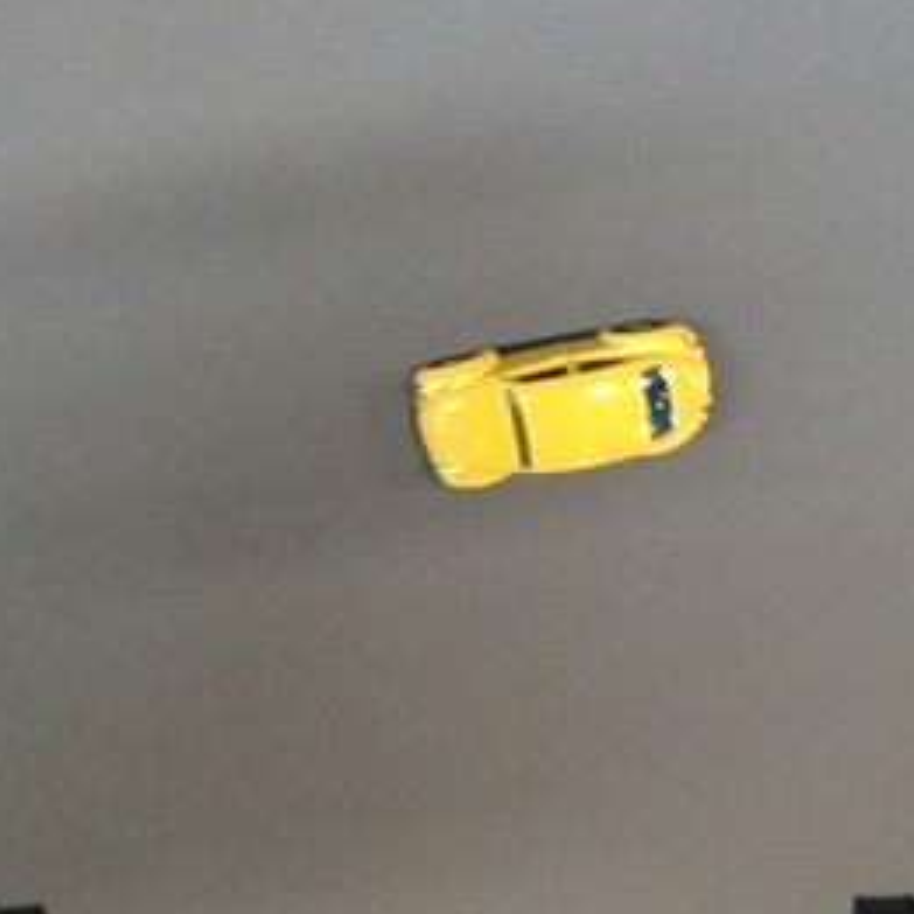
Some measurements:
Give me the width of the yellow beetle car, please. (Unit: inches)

1.8 inches

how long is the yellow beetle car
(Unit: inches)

4.1 inches

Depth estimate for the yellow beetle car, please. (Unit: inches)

18.8 inches

